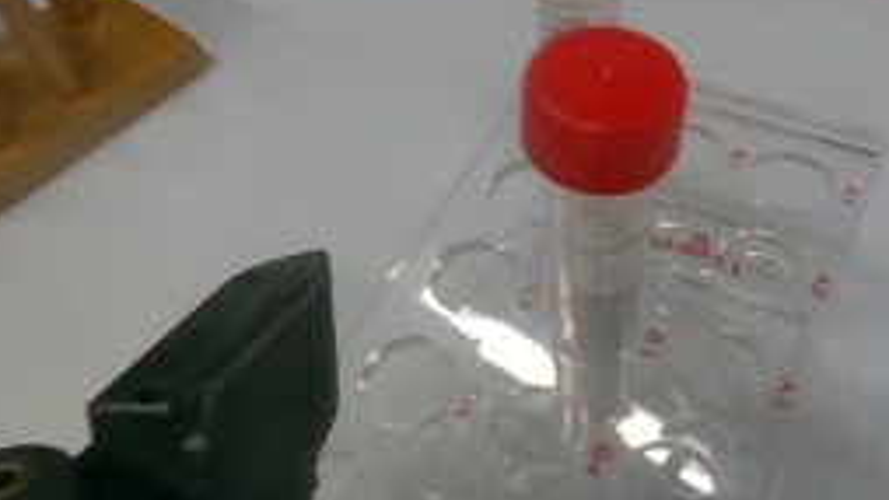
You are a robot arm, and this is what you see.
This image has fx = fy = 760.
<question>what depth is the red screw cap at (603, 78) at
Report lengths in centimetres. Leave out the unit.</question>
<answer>9.2</answer>
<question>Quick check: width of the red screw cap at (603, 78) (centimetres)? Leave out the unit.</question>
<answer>1.9</answer>
